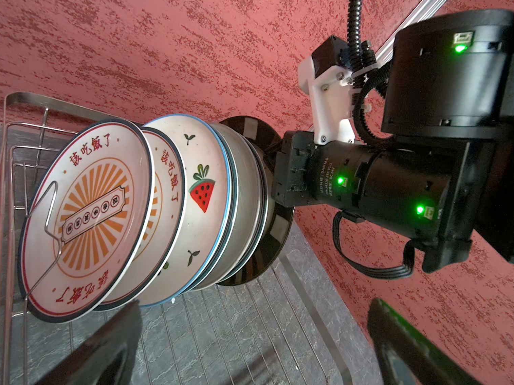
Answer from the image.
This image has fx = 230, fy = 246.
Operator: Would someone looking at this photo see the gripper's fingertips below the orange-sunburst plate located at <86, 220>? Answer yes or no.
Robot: yes
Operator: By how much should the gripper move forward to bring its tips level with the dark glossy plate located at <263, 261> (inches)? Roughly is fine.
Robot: 6 in
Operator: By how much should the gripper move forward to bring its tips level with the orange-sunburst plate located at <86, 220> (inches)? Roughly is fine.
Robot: 5 in
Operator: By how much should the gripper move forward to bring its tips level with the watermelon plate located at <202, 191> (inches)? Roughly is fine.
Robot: 6 in
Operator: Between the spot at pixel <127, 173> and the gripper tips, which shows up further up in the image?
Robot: the spot at pixel <127, 173>
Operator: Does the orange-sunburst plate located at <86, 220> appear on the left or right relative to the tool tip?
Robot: left
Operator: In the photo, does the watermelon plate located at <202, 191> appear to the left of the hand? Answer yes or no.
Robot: yes
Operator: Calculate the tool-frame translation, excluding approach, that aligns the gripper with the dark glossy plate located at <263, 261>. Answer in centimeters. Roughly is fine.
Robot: 1 cm to the right, 12 cm down
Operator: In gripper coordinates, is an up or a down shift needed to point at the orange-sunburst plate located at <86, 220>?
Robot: down
